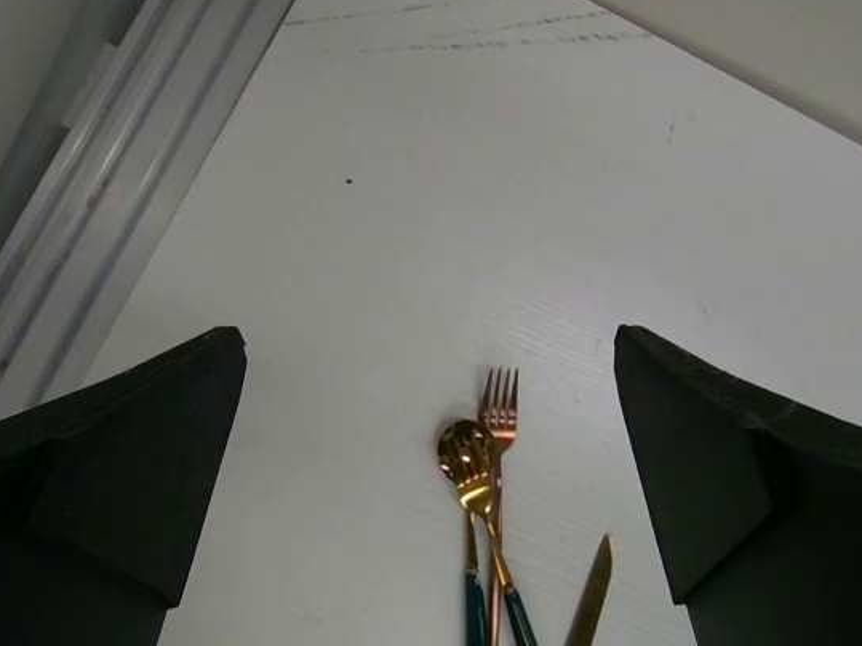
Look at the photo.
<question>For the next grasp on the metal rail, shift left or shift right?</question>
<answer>Left</answer>
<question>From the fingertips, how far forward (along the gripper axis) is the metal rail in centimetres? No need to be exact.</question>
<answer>Approximately 25 cm</answer>
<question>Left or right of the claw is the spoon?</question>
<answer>Right</answer>
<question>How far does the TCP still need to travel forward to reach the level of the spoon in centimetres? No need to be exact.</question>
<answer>Approximately 9 cm</answer>
